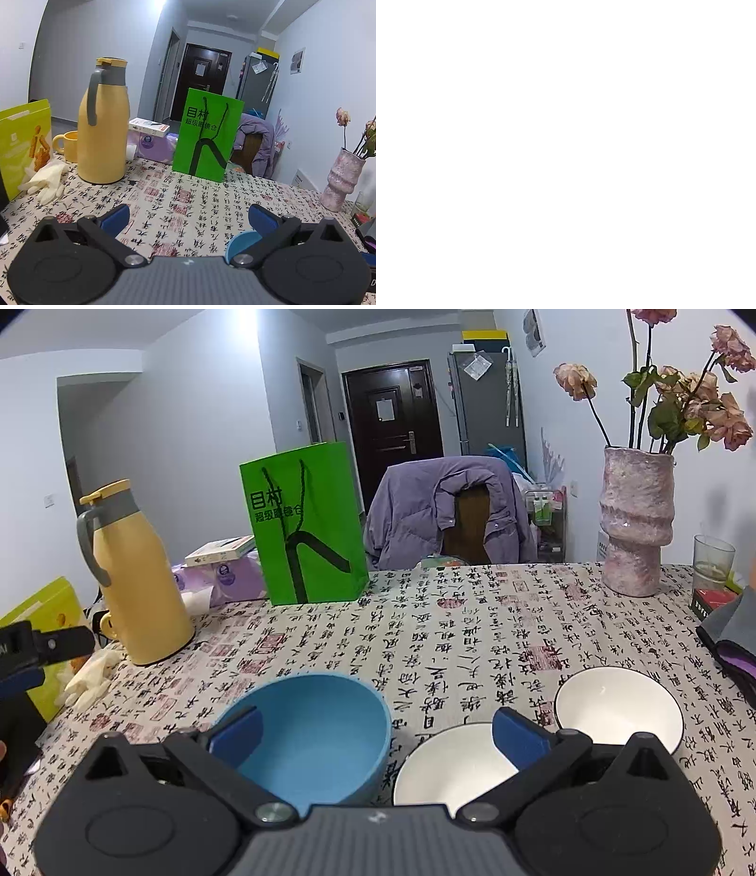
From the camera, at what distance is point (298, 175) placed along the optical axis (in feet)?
4.954

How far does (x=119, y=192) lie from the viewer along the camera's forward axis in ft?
1.456

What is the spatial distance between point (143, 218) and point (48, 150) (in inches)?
13.58

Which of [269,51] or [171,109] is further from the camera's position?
[171,109]

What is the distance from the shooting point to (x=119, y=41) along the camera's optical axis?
2.453 metres

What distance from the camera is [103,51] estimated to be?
252.0 centimetres

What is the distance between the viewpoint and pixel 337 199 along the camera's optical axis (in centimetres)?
54.8

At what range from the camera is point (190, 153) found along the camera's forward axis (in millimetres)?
605

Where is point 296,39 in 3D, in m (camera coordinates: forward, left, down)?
(1.980, -1.554, -1.646)

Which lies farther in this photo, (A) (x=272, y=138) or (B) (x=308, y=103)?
(B) (x=308, y=103)

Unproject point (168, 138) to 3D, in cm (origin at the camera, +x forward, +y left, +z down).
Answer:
(62.8, 6.4, -4.8)

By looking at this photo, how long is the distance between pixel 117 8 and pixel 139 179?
10.554 feet

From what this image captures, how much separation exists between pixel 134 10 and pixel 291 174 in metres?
3.197

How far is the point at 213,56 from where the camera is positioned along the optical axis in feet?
14.555

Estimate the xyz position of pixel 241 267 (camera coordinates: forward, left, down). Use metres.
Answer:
(0.054, -0.019, 0.040)

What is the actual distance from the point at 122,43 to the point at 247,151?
8.381 feet

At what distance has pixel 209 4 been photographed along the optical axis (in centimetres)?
279.1

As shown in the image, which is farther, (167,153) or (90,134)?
(167,153)

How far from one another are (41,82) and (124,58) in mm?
2055

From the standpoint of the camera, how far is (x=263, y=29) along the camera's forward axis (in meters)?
2.959

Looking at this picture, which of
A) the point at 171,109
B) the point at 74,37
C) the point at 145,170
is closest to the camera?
the point at 145,170

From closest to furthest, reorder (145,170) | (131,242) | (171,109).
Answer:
(131,242) < (145,170) < (171,109)

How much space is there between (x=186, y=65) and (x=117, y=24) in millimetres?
2521
